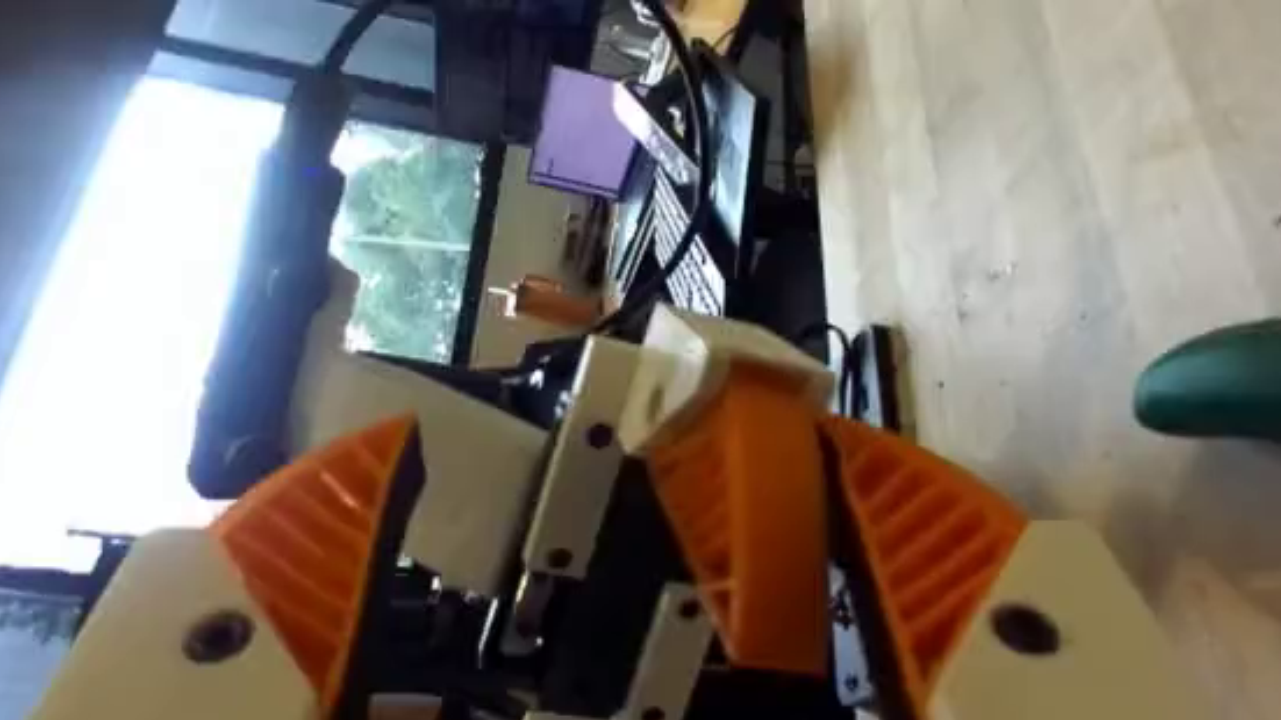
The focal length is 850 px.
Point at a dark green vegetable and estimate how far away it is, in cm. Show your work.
Pixel: (1242, 382)
Edge pixels: (1233, 326), (1233, 437)
Span in pixels = 437 - 326 = 111 px
Physical span ≈ 2.9 cm
Depth = focal length × physical span / span in pixels = 850 × 2.9 / 111 = 22.2 cm
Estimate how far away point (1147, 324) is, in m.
0.28
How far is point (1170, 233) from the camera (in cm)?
28.2
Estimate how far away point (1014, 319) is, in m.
0.36
